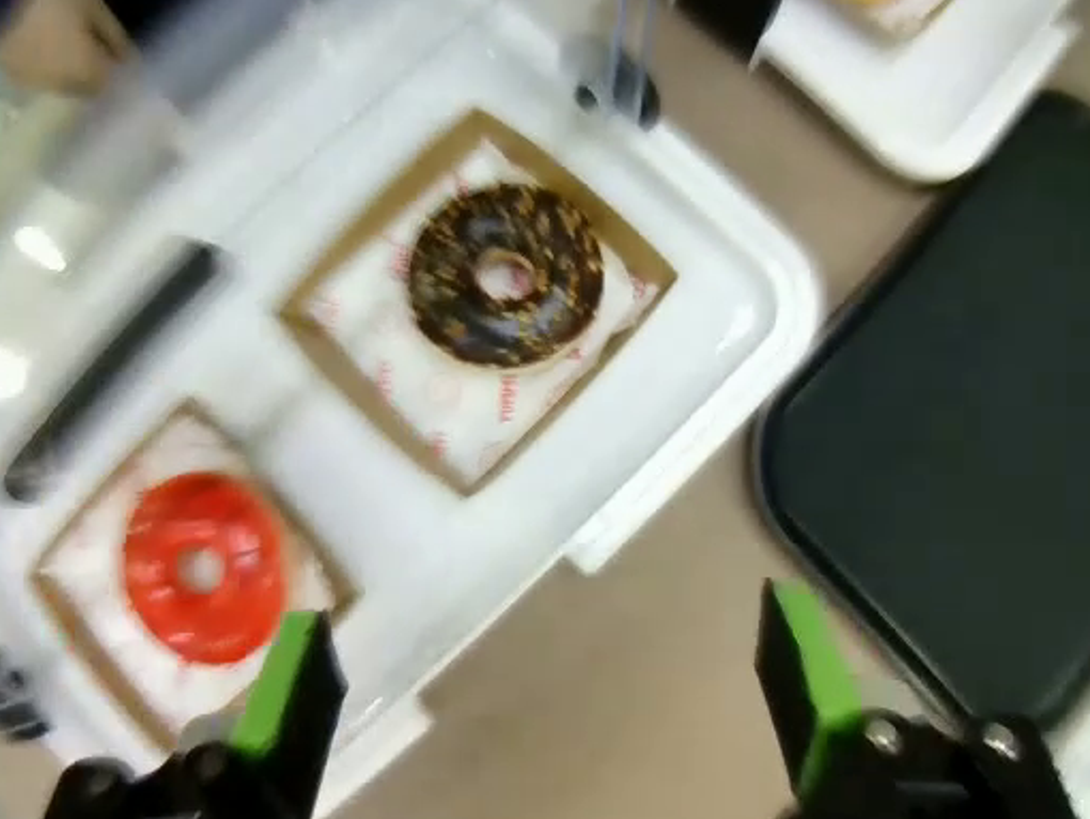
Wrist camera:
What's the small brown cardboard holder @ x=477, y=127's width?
14.8 centimeters
